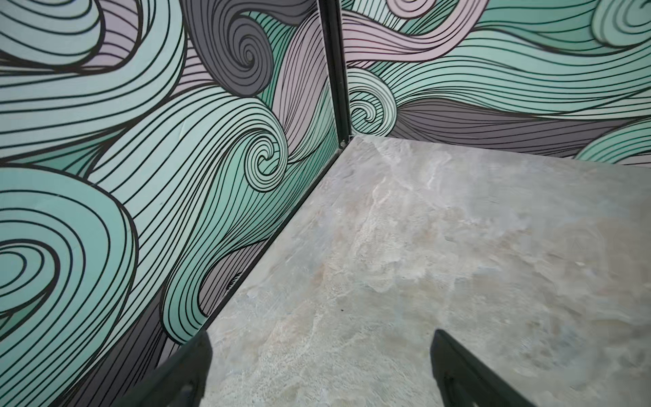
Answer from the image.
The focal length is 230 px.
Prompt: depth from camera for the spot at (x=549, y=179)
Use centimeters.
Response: 36.9

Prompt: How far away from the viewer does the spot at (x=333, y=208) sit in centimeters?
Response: 41.9

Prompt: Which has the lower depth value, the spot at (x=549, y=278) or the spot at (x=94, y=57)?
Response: spot at (x=94, y=57)

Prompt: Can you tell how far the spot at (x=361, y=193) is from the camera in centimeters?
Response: 43.3

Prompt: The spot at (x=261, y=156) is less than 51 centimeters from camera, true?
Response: yes

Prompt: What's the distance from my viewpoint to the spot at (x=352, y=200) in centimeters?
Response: 42.5

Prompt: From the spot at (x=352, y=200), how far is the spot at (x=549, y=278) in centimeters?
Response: 27.9

